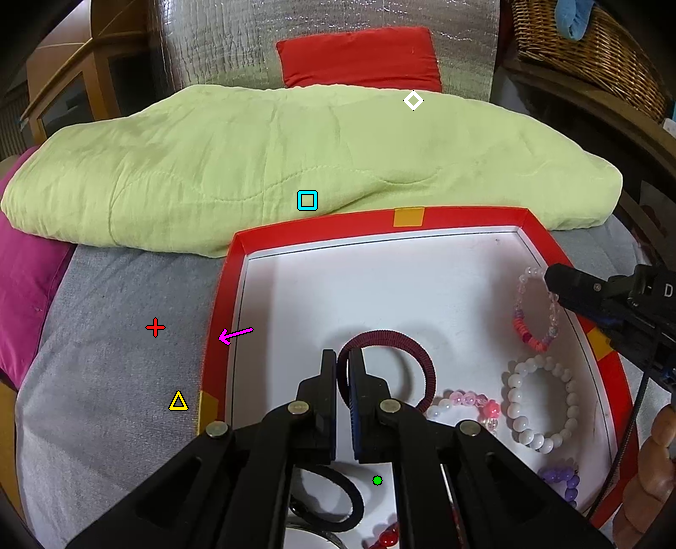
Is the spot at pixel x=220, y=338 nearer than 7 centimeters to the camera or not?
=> No.
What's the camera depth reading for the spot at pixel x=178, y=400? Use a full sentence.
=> The camera sees the spot at pixel x=178, y=400 at a depth of 13.8 centimeters.
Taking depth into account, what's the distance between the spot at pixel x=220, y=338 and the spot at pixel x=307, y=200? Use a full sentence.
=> Measured in 3D, the distance from the spot at pixel x=220, y=338 to the spot at pixel x=307, y=200 is 12.1 centimeters.
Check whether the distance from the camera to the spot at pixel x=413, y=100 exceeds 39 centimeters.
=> No.
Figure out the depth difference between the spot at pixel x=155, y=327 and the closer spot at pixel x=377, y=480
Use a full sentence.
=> Measured from the camera, the spot at pixel x=155, y=327 sits behind the spot at pixel x=377, y=480 by 6.9 centimeters.
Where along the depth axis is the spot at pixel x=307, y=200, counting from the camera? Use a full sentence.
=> The spot at pixel x=307, y=200 appears at a camera distance of 19.4 centimeters.
